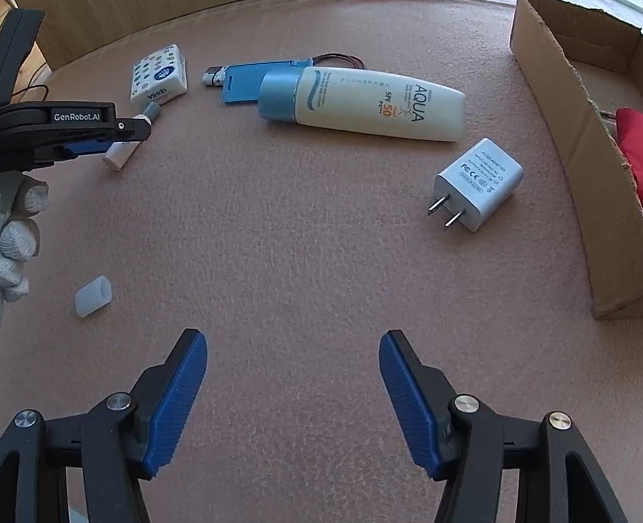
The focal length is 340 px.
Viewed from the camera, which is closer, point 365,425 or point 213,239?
point 365,425

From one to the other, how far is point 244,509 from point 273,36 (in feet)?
1.300

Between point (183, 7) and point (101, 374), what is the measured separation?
482 millimetres

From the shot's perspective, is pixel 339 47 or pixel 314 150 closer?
pixel 314 150

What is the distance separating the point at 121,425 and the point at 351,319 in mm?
131

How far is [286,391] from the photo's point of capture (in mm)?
167

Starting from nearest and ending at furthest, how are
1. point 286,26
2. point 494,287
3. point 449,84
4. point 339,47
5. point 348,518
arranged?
point 348,518, point 494,287, point 449,84, point 339,47, point 286,26

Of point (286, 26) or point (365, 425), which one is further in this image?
point (286, 26)

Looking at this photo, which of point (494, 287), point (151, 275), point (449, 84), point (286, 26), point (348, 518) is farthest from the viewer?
point (286, 26)

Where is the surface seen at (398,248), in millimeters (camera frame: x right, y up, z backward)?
(43, 7, -188)

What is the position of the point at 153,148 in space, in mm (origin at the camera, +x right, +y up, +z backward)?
(-144, 98, -256)

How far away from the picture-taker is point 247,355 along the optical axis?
0.177 m

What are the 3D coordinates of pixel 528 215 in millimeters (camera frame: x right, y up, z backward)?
(129, 27, -181)

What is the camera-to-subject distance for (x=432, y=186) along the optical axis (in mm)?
199

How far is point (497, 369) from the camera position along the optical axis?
15.3cm

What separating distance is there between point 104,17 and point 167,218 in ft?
1.475

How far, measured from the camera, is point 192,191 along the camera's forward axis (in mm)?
228

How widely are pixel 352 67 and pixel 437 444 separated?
10.90 inches

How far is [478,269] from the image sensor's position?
17.5 centimetres

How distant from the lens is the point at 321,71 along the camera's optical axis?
208mm

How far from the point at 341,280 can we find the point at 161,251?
0.406ft

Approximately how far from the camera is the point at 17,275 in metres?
0.148

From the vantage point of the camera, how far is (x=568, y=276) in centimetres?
16.3
